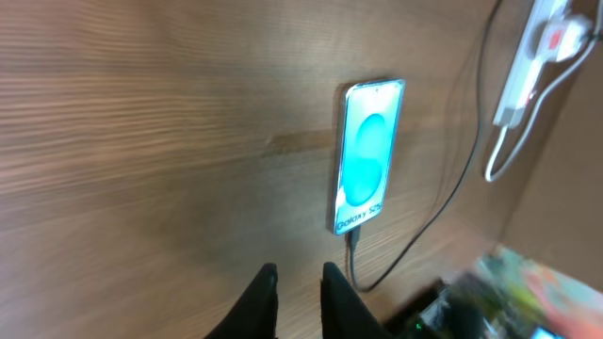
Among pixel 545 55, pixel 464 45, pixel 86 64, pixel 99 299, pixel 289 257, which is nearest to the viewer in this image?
pixel 86 64

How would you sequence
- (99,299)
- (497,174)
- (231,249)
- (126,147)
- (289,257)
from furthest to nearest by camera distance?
(497,174), (289,257), (231,249), (99,299), (126,147)

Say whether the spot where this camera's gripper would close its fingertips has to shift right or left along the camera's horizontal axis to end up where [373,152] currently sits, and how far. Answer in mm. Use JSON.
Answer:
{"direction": "right", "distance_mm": 66}

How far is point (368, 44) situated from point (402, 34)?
0.042 m

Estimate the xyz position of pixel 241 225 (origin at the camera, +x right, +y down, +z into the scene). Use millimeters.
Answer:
(-45, 41, 226)

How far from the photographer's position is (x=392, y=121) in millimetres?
281

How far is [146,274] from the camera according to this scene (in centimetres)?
19.2

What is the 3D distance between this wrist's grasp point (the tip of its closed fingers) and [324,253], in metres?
0.222

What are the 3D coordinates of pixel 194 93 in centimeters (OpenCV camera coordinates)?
(-6.0, -4.2, 16.8)

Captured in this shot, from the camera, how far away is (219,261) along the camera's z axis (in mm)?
226

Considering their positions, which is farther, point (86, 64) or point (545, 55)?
point (545, 55)

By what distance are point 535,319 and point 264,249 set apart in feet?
8.308

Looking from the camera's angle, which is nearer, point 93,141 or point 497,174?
point 93,141

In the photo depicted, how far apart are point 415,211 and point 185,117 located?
0.336 metres

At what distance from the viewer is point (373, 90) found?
249mm

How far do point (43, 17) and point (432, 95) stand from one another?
31.9 cm

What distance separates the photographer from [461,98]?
369mm

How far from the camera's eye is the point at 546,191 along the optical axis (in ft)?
2.514

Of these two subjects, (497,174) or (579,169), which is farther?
(579,169)

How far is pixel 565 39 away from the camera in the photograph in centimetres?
37.7

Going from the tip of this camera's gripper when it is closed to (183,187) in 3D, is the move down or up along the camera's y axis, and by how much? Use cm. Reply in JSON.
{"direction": "up", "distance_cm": 2.3}

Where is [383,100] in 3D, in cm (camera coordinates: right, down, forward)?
(7.0, -6.0, 26.1)

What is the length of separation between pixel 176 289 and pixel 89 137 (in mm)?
120

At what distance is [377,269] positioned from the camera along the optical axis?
404 millimetres

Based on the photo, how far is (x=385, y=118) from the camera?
273mm

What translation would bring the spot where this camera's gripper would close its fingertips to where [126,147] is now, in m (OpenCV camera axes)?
(-0.090, -0.046, 0.062)

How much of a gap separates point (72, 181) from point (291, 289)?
0.697ft
